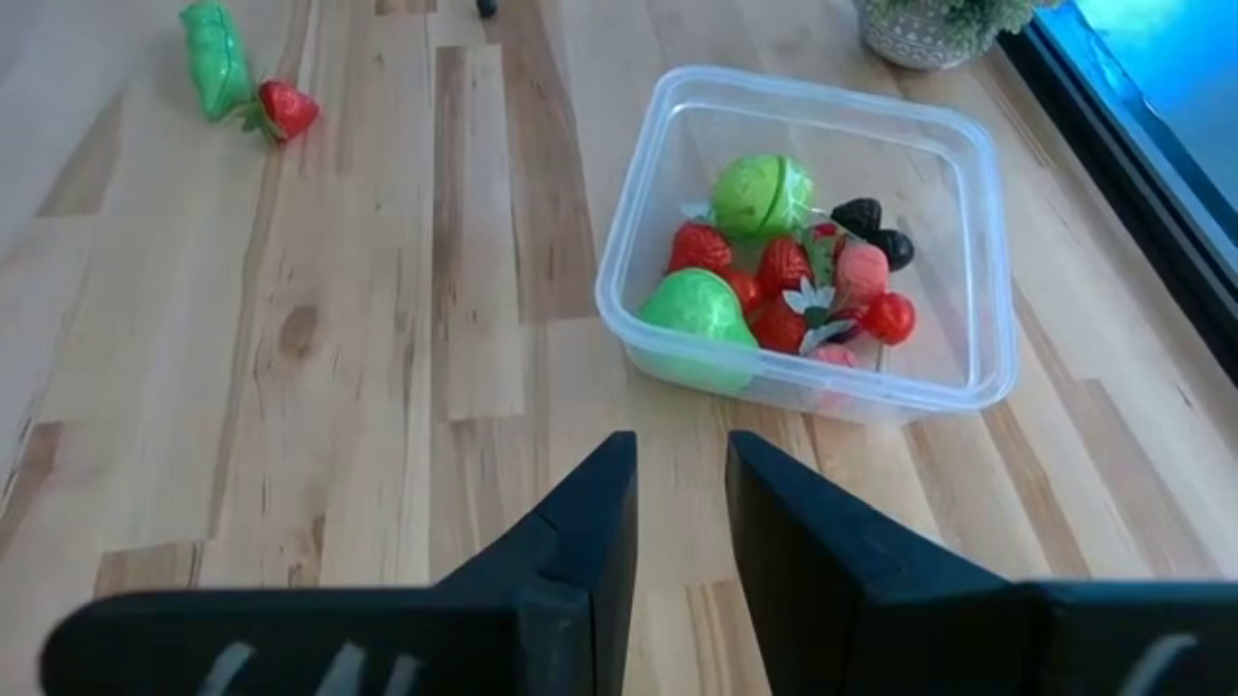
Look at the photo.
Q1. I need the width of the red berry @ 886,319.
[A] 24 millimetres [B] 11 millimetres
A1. A

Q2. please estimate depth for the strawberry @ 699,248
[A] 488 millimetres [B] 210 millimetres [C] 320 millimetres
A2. C

